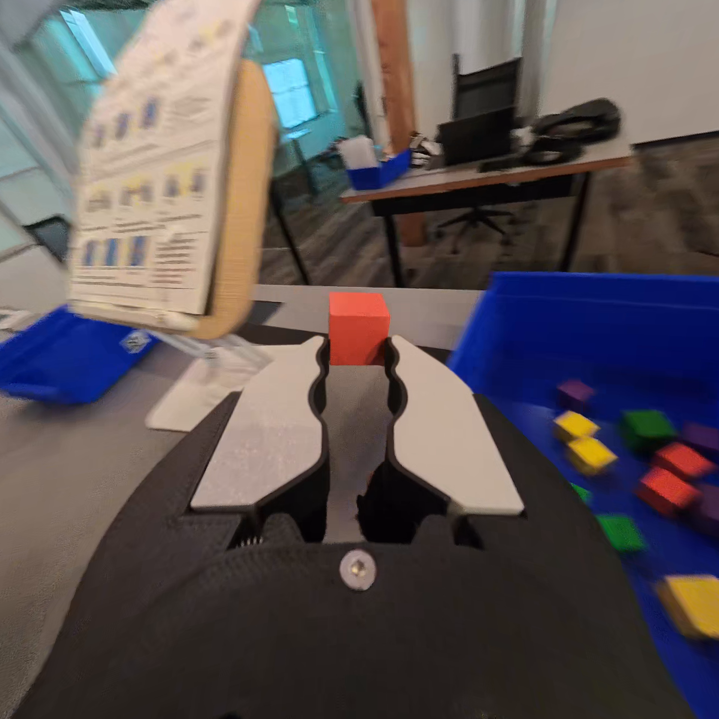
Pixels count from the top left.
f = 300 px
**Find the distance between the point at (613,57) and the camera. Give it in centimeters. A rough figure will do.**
approximately 276 centimeters

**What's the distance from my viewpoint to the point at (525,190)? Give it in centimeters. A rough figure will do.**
approximately 129 centimeters

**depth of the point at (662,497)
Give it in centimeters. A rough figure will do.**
approximately 21 centimeters

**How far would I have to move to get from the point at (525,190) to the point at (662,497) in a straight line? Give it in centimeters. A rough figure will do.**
approximately 144 centimeters

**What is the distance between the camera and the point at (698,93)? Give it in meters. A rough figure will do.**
approximately 2.72 meters

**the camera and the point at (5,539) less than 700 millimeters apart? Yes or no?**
yes

